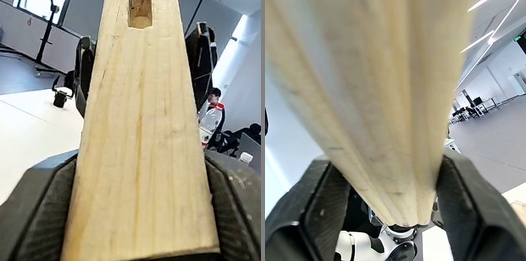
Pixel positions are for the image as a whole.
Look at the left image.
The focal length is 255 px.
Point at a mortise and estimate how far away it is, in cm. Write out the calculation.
Position in the image: (140, 9)
Edges: (128, 9), (152, 9)
Size in pixels = 152 - 128 = 24 px
Real size ≈ 1.3 cm
Distance = focal length · real size / size in pixels = 255 · 1.3 / 24 = 13.8 cm
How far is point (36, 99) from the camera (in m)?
1.108
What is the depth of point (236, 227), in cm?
6.0
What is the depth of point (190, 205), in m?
0.072
